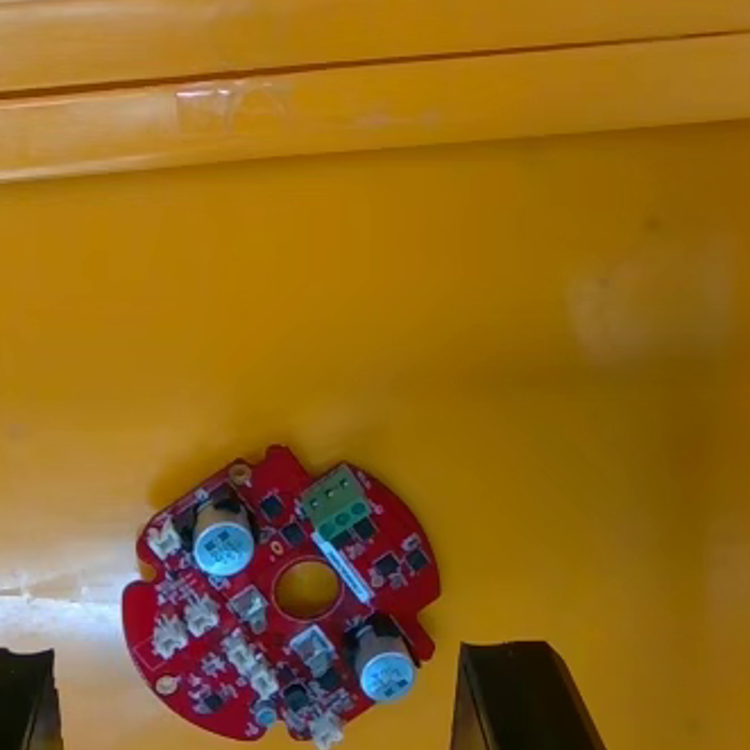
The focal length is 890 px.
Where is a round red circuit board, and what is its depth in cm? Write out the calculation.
Position in the image: (284, 624)
Opposite edges: (155, 692), (413, 512)
Span in pixels = √((413 - 155)² + (692 - 512)²) = 315 px
Physical span ≈ 9.1 cm
Distance = focal length × physical span / span in pixels = 890 × 9.1 / 315 = 25.7 cm
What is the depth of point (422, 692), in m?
0.278
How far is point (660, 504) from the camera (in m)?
0.257
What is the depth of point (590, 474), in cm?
25.4
